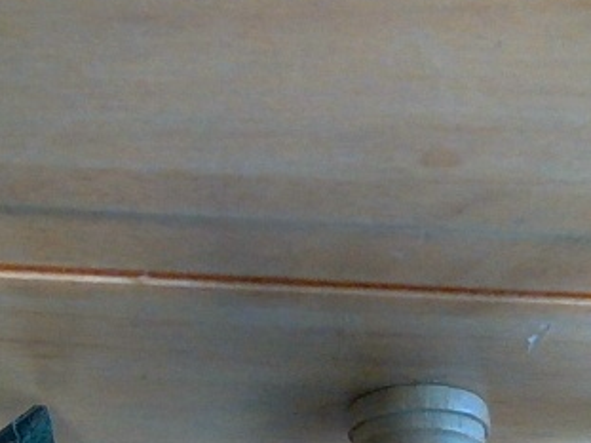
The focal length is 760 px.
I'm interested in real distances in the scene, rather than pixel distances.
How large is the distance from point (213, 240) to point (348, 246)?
12mm

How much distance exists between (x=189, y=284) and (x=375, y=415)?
1.31 inches

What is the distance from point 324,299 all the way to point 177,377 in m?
0.03

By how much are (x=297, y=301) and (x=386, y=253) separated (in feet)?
0.04

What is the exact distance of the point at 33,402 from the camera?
0.10m

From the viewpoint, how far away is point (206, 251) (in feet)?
0.23

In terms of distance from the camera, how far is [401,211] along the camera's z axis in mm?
64

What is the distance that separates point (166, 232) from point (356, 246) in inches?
0.67

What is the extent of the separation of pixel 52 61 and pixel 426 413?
6.0 centimetres

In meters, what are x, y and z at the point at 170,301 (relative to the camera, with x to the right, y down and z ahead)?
(-0.013, 0.008, 0.077)

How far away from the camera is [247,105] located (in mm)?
56

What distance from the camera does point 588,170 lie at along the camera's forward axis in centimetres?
6.0

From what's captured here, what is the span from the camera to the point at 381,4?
50 mm

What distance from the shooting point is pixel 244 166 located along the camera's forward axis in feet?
0.20

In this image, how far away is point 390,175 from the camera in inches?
2.40

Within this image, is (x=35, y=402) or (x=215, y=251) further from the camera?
(x=35, y=402)

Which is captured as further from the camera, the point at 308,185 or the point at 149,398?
the point at 149,398

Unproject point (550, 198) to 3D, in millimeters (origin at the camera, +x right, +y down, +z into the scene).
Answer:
(21, -2, 63)

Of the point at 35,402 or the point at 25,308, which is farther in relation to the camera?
the point at 35,402

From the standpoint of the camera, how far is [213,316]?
7.9cm

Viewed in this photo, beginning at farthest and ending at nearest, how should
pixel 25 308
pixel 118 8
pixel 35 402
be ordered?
1. pixel 35 402
2. pixel 25 308
3. pixel 118 8

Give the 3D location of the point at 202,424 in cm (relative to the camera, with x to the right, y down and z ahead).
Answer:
(-1.3, 2.9, 10.5)

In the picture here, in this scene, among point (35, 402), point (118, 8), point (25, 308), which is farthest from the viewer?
point (35, 402)
